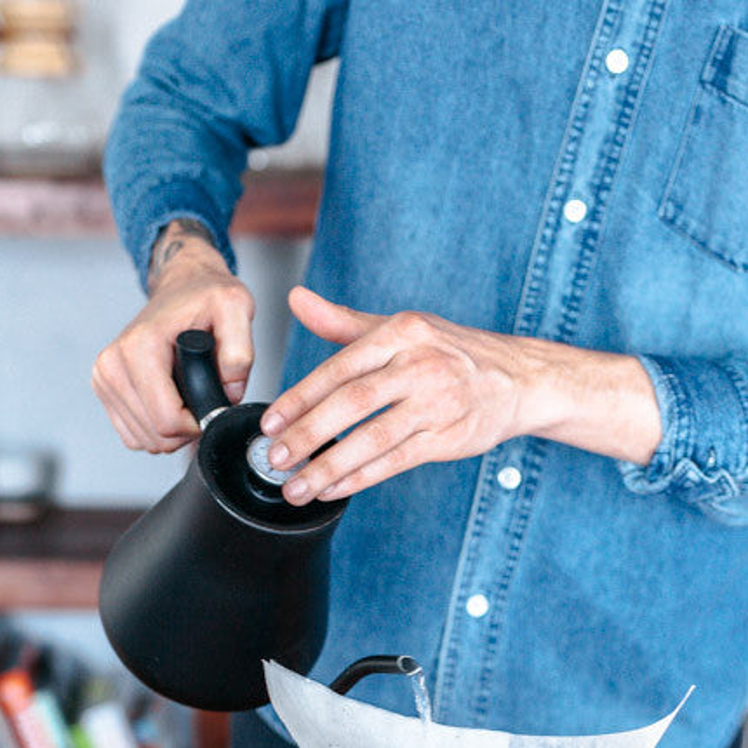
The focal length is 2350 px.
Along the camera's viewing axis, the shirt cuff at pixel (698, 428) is 4.5 ft out.
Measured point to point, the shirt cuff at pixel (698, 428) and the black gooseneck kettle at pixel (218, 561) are 1.1 ft apart.
